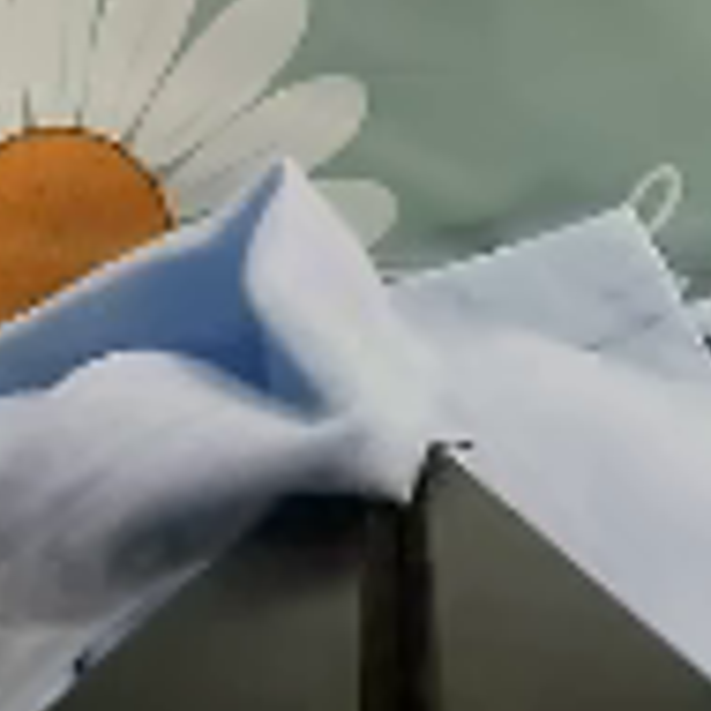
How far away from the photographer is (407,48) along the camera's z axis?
30.2 centimetres

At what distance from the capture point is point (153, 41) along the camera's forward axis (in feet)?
0.914

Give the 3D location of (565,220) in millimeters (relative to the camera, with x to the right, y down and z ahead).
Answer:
(37, -24, 318)

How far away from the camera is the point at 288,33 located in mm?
291

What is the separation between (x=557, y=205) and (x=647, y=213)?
0.020m

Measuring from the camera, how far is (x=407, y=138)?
302 mm

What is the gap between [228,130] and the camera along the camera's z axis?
0.285 meters

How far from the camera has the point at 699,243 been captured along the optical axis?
33.3 cm

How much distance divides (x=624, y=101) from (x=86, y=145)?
10.5 cm

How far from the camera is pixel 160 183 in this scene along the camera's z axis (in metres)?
0.279

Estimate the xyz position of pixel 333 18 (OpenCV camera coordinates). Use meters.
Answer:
(-0.004, -0.056, 0.295)

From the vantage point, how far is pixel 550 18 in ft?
1.042

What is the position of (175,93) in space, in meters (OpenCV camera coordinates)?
(-0.028, -0.041, 0.280)

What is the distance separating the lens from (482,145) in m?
0.309
